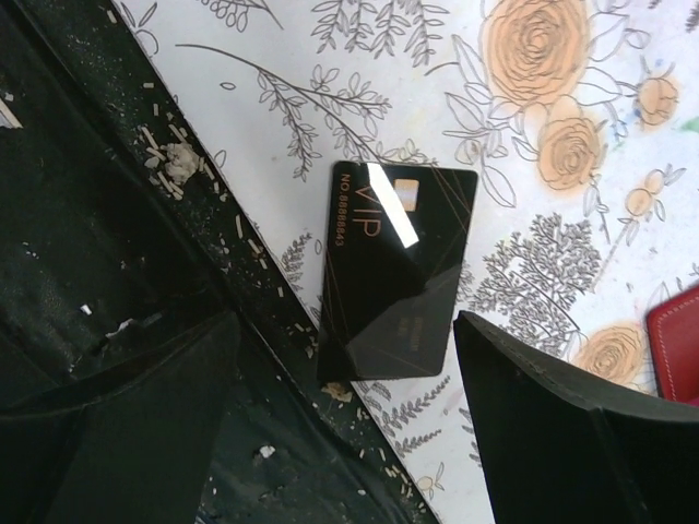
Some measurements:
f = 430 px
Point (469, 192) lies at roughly 15.6 centimeters from the camera.
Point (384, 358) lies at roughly 17.2 centimeters from the camera.
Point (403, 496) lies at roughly 20.8 centimeters from the camera.
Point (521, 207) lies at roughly 16.3 centimeters from the camera.
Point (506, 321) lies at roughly 18.0 centimeters from the camera.
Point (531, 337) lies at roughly 18.6 centimeters from the camera.
